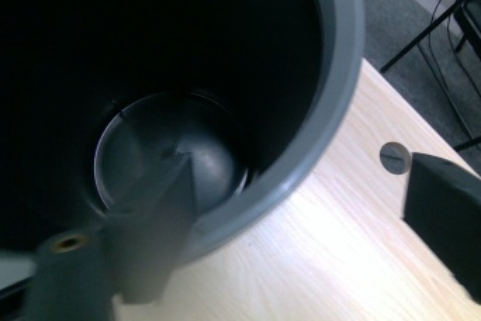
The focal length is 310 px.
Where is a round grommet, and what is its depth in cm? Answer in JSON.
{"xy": [393, 155], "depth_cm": 45.1}
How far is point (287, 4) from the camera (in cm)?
20.5
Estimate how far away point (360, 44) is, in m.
0.154
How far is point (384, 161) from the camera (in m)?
0.441
